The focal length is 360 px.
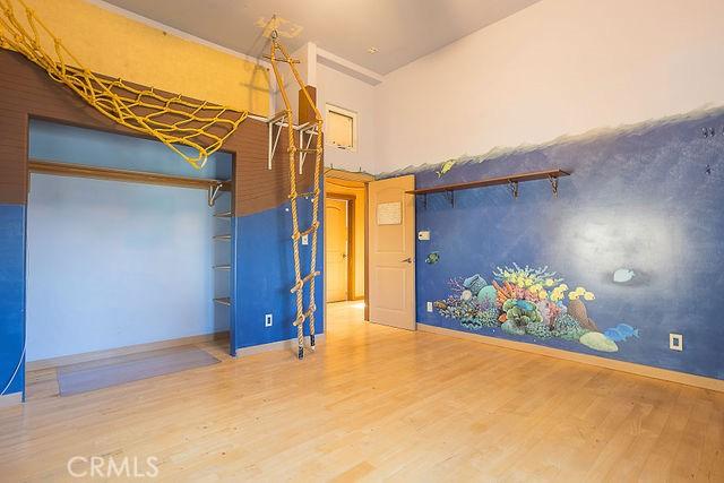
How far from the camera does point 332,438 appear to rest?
2049mm

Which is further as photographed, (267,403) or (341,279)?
(341,279)

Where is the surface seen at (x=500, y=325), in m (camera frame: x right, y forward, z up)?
(1.52, 4.00, -0.92)

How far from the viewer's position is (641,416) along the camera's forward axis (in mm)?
2330

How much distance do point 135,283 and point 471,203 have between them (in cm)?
378

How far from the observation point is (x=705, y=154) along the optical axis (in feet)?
9.38

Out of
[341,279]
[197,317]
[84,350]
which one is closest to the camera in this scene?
[84,350]

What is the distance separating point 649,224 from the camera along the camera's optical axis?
309cm

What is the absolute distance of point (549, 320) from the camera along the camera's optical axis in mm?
3635

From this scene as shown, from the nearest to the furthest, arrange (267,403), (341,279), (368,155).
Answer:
(267,403) < (368,155) < (341,279)

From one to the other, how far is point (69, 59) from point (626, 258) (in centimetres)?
549

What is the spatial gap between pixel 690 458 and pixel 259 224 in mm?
3540

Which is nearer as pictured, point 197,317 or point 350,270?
point 197,317

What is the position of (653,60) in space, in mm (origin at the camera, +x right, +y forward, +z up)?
(2485, 3105, 1544)

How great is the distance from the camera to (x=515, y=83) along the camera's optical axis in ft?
13.0

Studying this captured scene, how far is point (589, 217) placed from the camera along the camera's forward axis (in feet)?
11.2

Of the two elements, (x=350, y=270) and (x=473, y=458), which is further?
(x=350, y=270)

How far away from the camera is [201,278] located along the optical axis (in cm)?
422

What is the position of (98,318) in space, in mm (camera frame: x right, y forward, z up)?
(-2546, 3523, -745)

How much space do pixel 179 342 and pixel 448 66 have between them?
15.0ft

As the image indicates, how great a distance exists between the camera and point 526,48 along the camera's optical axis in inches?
153

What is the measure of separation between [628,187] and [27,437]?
4.65 m

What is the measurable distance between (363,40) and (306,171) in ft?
5.98
